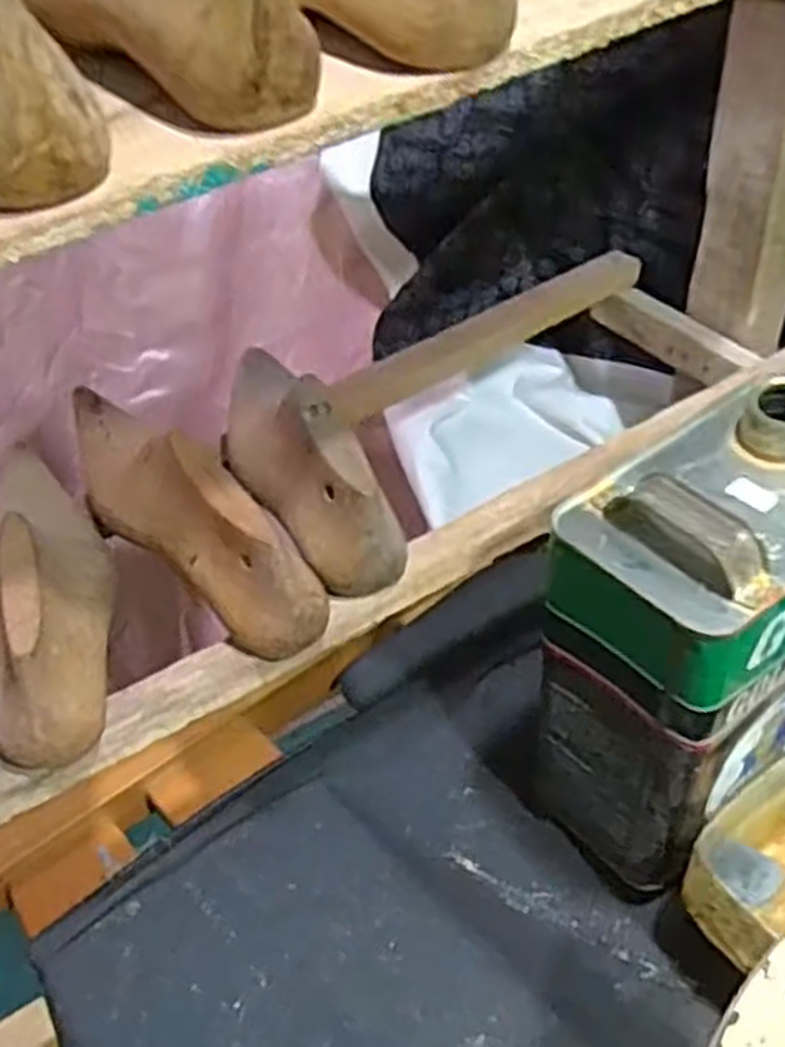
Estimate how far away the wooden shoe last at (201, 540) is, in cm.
53.7
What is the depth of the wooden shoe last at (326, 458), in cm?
54.5
